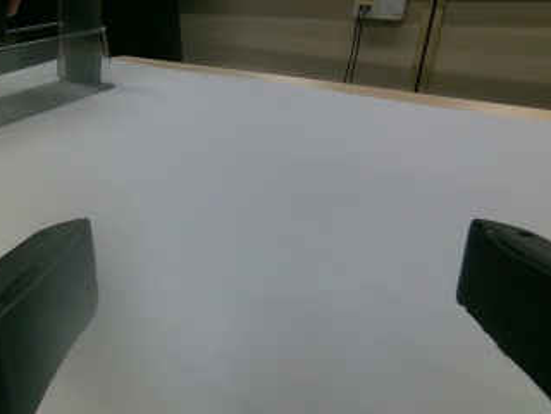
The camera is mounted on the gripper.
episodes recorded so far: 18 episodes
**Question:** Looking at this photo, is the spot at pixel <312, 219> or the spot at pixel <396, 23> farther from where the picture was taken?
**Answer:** the spot at pixel <396, 23>

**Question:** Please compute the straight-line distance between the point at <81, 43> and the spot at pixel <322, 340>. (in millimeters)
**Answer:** 429 mm

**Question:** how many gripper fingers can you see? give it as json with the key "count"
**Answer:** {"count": 2}

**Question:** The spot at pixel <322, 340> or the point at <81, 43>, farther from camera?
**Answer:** the point at <81, 43>

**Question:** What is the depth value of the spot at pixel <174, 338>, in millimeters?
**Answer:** 165 mm

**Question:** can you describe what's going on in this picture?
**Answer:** the view looks out over a mostly bare white table with a light wood-coloured edge at the back. dark gripper fingers poke in from the left and right, and a grey, partly see-through stand-like object sits at the upper left. behind the table there's a beige wall with an outlet and some dark cables.

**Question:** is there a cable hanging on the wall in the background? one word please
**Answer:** yes

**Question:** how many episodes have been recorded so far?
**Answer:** 18 episodes

